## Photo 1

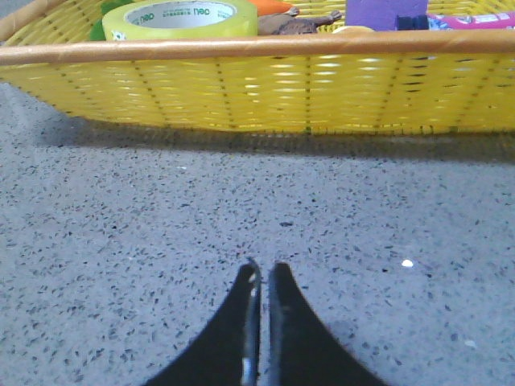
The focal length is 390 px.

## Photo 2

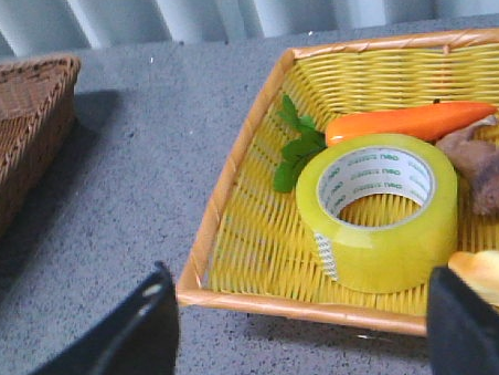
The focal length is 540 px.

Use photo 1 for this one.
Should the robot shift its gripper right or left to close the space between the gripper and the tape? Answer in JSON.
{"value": "left"}
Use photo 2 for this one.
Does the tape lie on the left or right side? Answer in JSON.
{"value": "right"}
